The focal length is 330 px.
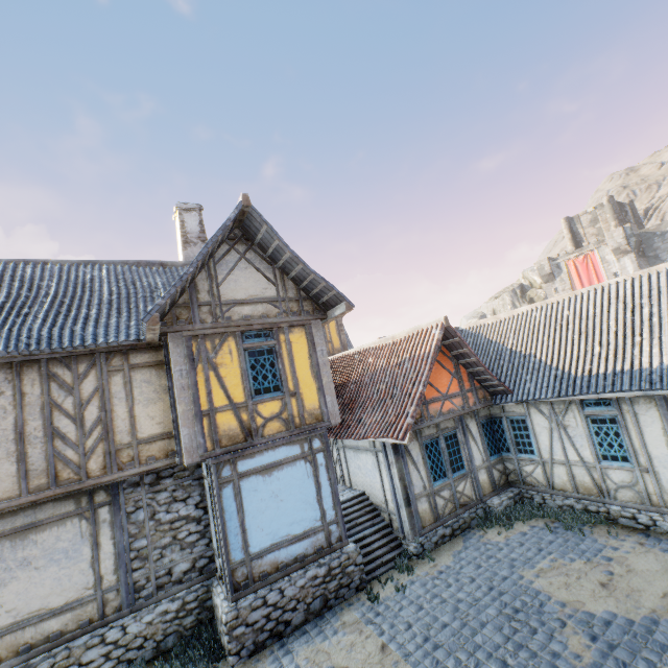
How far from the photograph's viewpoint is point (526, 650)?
5.71m

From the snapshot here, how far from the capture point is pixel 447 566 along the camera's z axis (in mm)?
8516

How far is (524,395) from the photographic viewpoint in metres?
10.5

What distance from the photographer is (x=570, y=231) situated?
4269 cm

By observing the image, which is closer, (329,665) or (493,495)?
(329,665)

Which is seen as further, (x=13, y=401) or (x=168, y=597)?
(x=168, y=597)

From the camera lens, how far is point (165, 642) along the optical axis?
24.6 ft

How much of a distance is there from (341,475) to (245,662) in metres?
6.06

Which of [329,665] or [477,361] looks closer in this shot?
[329,665]

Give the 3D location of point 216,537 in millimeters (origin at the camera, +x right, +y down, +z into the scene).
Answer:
(-2734, 4727, 7777)

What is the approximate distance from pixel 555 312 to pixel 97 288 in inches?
557

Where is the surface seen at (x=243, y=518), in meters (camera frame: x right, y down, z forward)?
(-2.05, 4.19, 7.59)

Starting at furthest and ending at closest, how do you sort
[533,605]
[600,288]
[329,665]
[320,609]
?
[600,288]
[320,609]
[533,605]
[329,665]

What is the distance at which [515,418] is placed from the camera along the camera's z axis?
11211mm

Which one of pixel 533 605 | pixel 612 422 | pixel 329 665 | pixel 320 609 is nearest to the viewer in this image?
pixel 329 665

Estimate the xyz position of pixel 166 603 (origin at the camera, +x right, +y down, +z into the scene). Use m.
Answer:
(-3.86, 6.21, 7.69)

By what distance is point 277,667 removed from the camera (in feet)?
21.1

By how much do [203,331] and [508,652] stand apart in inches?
340

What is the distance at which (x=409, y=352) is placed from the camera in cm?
1062

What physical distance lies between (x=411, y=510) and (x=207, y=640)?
5748 mm

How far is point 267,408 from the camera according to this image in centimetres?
851

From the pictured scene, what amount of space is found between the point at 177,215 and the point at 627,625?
15385mm

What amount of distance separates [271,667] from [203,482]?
4.09 meters
